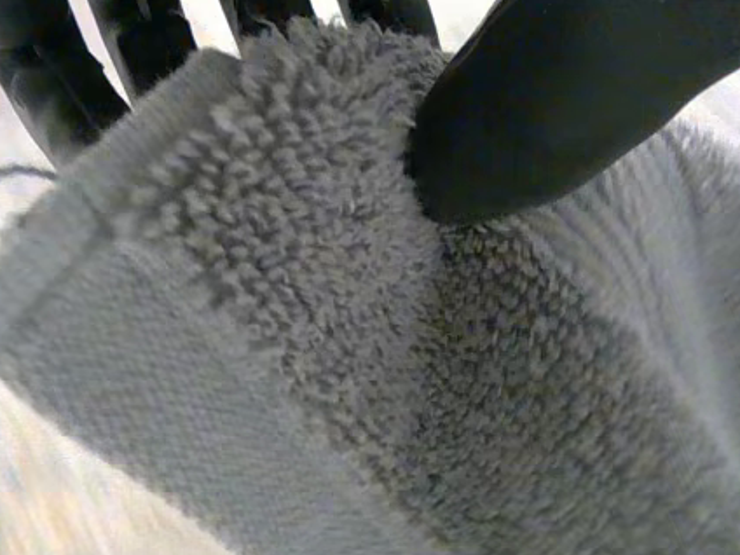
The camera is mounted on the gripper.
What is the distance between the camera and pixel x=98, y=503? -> Roughly 23.2in.
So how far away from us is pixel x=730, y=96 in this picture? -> Roughly 24.5in.
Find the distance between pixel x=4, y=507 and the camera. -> Roughly 24.1in.
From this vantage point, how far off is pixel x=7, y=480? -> Roughly 24.3in.
